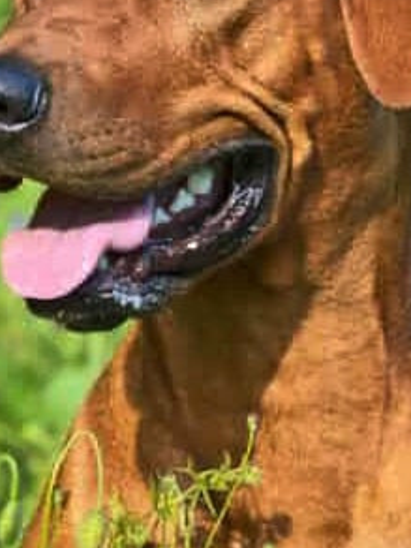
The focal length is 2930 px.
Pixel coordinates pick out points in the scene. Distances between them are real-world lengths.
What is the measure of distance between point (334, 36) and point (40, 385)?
235 centimetres

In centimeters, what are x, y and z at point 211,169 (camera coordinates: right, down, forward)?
(1, -13, 367)

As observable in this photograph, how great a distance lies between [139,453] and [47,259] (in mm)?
372

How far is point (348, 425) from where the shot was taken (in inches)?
149

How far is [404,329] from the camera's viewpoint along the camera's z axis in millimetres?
3819

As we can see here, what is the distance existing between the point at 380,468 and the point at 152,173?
52 centimetres

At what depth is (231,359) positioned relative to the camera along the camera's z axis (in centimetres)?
383

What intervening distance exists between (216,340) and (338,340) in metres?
0.16

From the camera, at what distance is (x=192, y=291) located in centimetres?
385

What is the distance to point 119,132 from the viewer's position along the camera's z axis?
3499 millimetres

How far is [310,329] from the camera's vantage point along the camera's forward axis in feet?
12.6

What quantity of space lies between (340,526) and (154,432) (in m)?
0.29

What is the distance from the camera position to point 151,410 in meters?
3.87

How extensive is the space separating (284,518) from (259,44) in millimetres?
611

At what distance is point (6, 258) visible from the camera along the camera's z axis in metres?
3.59

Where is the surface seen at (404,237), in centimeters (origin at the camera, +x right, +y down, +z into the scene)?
(26, -5, 383)

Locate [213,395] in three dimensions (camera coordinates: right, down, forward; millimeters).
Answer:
(10, 158, 3827)

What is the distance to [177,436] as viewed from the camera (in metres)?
3.84
